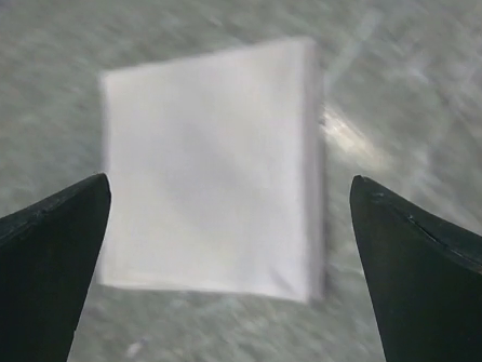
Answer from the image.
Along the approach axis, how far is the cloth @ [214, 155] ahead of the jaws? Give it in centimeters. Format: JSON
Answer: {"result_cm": 18.5}
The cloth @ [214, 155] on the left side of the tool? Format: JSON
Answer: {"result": true}
